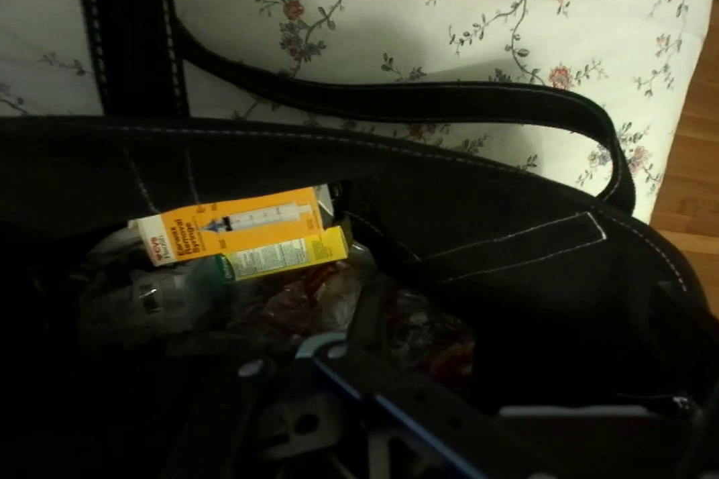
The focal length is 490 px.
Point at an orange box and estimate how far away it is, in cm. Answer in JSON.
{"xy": [204, 229], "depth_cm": 36.9}
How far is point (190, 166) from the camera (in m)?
0.244
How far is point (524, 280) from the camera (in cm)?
36.6
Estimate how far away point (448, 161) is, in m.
0.255
